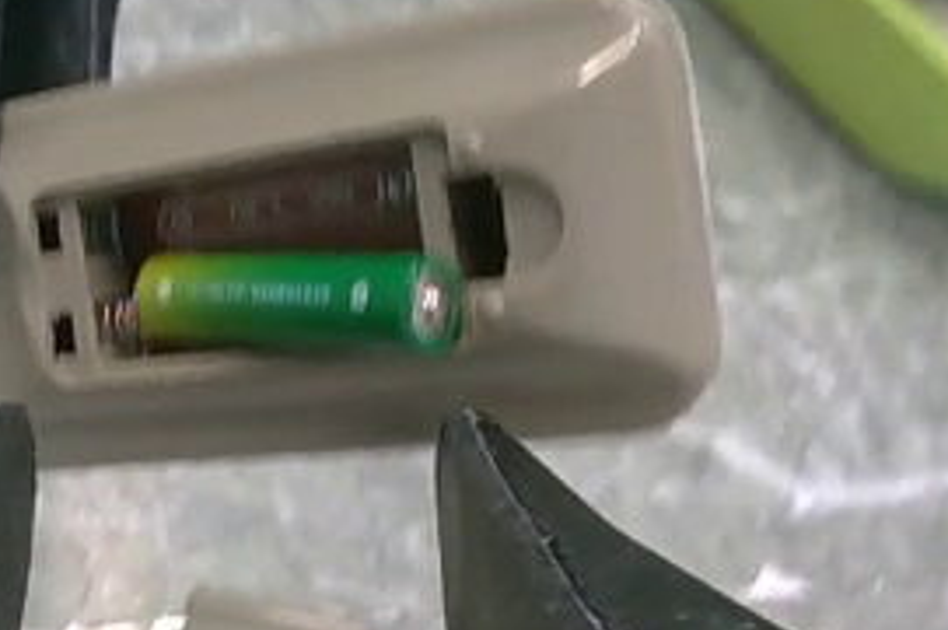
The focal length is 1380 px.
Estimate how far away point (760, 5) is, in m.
0.579
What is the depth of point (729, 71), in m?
0.596
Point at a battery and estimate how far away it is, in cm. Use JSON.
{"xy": [372, 302], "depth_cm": 14.5}
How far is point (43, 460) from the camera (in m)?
0.182
